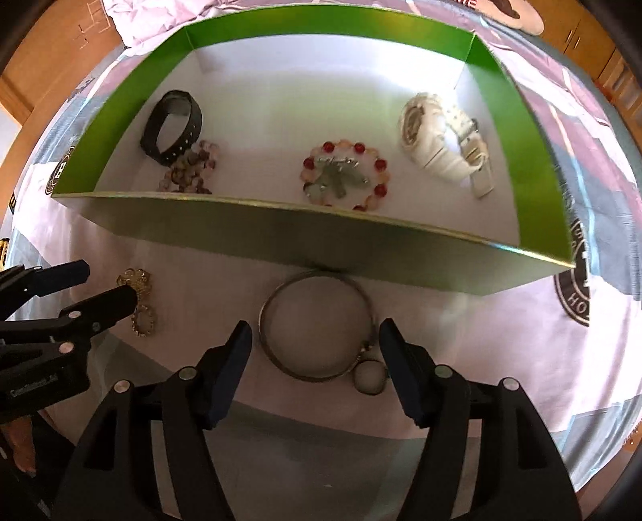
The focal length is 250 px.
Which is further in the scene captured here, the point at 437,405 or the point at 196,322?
the point at 196,322

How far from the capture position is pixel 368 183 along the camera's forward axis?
0.145 meters

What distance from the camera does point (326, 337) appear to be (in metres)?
0.126

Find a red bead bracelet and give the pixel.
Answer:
(343,176)

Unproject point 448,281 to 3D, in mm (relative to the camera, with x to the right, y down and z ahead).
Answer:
(64, 9, 107)

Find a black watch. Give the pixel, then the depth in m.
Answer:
(173,126), 0.172 m

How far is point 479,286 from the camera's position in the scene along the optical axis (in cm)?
10.5

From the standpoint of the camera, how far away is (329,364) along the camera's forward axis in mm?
122

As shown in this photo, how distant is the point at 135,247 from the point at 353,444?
193mm

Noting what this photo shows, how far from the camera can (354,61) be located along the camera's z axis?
17.3cm

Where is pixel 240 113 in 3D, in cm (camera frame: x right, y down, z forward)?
(-6.3, -12.2, 17.1)

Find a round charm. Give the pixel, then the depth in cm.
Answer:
[318, 325], 12.8 cm

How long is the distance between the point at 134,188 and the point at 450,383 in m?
0.241

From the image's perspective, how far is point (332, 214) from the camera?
64 mm

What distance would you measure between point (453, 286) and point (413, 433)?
8.6 cm

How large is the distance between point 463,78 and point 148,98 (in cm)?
28.1

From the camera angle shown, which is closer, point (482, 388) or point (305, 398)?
point (482, 388)

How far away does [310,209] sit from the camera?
0.213 feet

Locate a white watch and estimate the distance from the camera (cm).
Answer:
(441,140), 11.6 cm

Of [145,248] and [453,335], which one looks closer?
[453,335]

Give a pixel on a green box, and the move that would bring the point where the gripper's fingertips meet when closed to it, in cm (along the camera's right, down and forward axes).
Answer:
(280,237), offset (-1.4, -4.6, -3.9)

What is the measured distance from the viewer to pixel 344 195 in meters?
0.142
